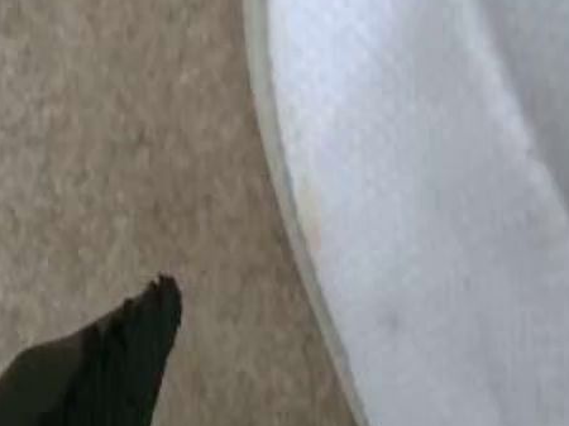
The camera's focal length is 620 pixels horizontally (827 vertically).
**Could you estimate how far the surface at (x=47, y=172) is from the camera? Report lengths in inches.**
8.9 in

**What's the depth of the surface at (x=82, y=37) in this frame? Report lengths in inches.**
8.3 in

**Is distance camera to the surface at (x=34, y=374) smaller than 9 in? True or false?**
true

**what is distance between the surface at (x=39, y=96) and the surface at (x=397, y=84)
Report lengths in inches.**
5.2 in

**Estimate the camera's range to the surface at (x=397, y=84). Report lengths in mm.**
143 mm

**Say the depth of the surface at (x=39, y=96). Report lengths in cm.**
22.1 cm

